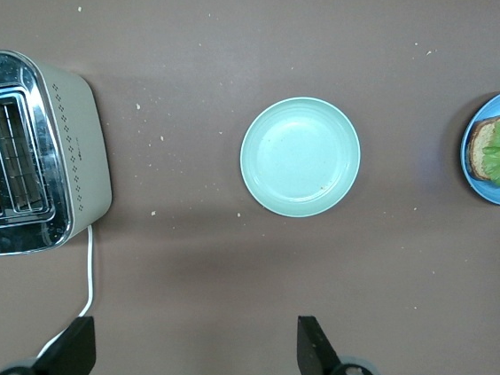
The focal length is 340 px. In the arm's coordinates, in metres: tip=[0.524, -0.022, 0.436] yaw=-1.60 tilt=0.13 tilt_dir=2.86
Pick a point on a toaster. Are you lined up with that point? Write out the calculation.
Toaster: pixel (66, 155)
Going straight down, the gripper lands at: (220, 176)
Gap right in the image ≈ -0.189 m
Gap up in the image ≈ 0.057 m
Image right, in the arm's axes = (cos(yaw), sin(yaw)) = (cos(-1.60), sin(-1.60)) = (-0.029, -1.000)
Image up, in the arm's axes = (-sin(yaw), cos(yaw)) = (1.000, -0.029)
Move = gap right * image right + gap up * image up = -0.189 * (-0.029, -1.000) + 0.057 * (1.000, -0.029) = (0.062, 0.187) m
Target = tip + move = (0.524, -0.022) + (0.062, 0.187) = (0.586, 0.165) m
Distance to move = sqrt(0.062^2 + 0.187^2) = 0.197 m
Lined up (within 0.02 m)? 0.197 >= 0.02, so no
